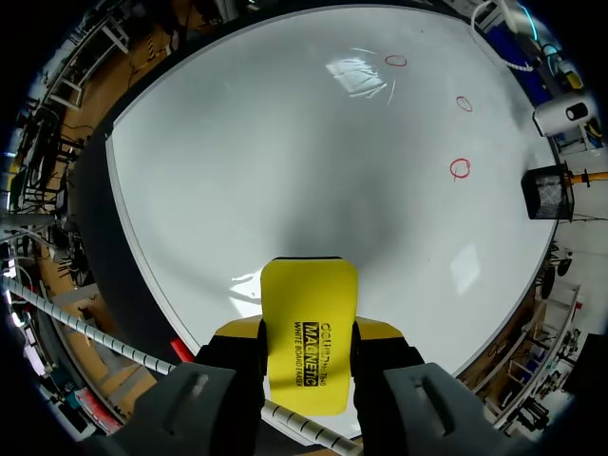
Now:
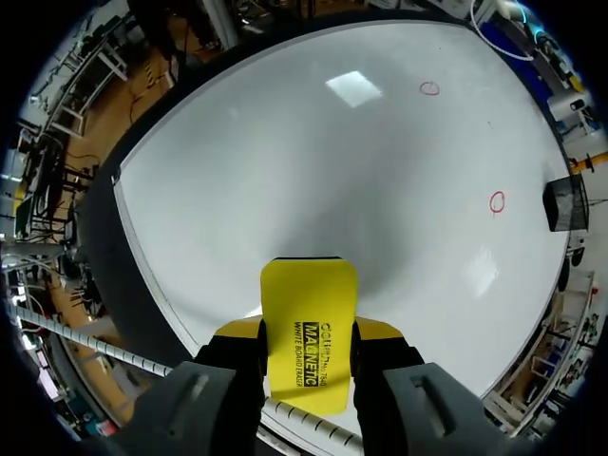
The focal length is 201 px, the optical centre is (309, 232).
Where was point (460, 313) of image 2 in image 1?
[410, 271]
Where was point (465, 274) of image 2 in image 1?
[414, 229]
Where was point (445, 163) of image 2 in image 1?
[397, 122]
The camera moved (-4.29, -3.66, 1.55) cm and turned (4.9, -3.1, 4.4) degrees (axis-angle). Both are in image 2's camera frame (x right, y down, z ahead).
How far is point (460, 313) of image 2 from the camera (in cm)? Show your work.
In image 1: (410, 271)
Lens distortion: too large to triangulate
Depth ≈ 14.5 cm
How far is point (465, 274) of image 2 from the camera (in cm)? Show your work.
In image 1: (414, 229)
Lens distortion: too large to triangulate
Depth ≈ 14.7 cm
